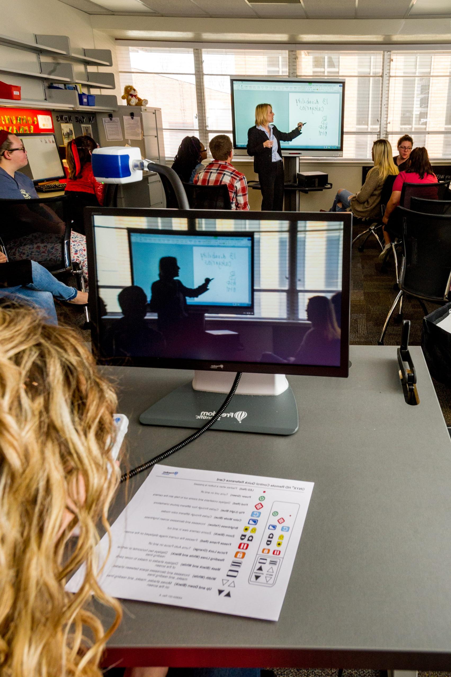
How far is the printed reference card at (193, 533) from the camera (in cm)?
70.5
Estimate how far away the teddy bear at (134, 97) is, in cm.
637.5
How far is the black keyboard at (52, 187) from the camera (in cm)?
487.5
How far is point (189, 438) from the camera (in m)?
0.934
